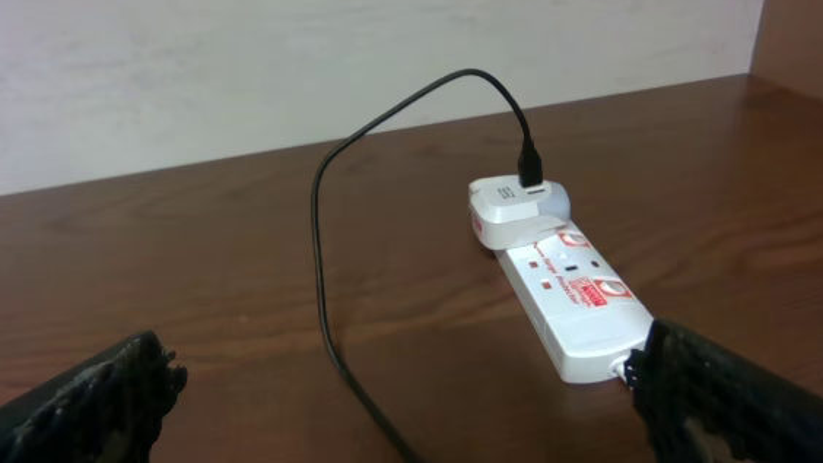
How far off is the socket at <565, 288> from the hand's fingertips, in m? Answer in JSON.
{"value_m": 0.237}
